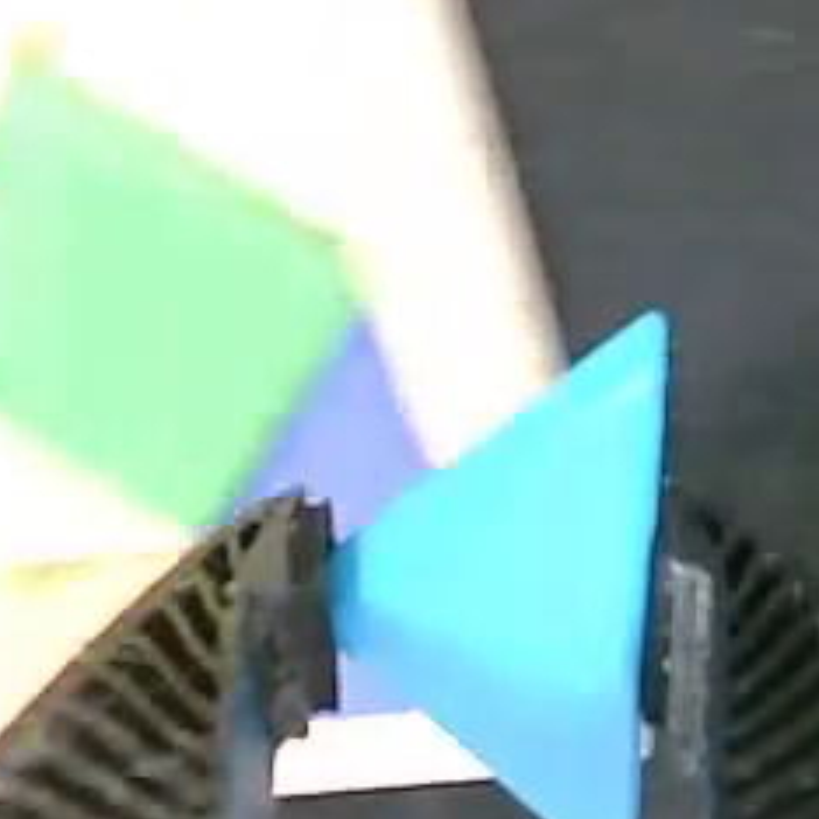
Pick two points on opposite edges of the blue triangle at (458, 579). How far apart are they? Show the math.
Actual span ≈ 2.7 cm
Edges: (337, 570), (657, 596)
Span in pixels = sqrt((657 - 337)^2 + (596 - 570)^2) = 321 px
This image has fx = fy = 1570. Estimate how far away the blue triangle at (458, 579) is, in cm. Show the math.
Distance from the camera = focal length * actual span / span in pixels = 1570 * 2.7 / 321 = 13.2 cm
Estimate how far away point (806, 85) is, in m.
0.140
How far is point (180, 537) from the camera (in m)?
0.161
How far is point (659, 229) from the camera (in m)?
0.148
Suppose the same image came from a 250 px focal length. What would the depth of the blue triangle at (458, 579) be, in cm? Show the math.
Distance from the camera = focal length * actual span / span in pixels = 250 * 2.7 / 321 = 2.1 cm
